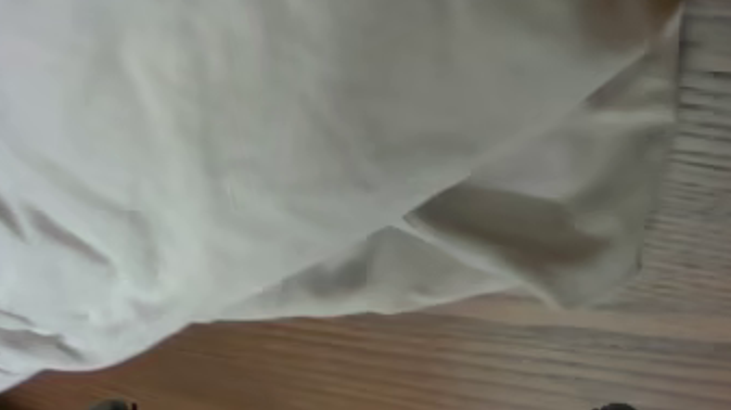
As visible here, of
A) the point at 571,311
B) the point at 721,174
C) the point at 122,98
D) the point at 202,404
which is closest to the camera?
the point at 721,174

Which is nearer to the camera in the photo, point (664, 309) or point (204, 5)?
point (204, 5)

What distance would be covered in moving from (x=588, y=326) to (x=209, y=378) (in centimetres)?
17.2

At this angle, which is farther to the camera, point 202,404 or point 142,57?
point 202,404

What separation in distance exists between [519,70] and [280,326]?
0.490 feet

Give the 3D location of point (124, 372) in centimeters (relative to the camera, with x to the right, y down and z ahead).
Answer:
(-11.3, 7.8, 33.0)

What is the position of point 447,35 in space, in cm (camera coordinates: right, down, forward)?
(1.7, -3.5, 14.6)

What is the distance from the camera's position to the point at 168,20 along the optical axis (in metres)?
0.166

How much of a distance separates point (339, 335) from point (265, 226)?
0.250 ft

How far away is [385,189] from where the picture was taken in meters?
0.170

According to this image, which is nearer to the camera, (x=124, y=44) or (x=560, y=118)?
(x=560, y=118)

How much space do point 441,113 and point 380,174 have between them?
22 mm

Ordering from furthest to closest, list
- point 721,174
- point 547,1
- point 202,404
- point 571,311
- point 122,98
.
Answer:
point 202,404
point 571,311
point 122,98
point 721,174
point 547,1

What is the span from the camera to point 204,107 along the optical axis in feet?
0.573

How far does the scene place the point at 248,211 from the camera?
18.7cm

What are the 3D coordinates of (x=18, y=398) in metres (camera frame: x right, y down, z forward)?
(-0.198, 0.110, 0.402)

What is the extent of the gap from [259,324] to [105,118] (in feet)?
0.349

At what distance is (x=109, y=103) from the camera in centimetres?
18.4

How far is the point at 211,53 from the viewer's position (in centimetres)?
16.6

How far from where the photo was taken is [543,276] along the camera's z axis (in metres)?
0.175

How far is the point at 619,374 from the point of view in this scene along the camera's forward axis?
213 millimetres

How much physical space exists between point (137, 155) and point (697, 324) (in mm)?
158

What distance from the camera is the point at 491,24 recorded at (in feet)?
0.465
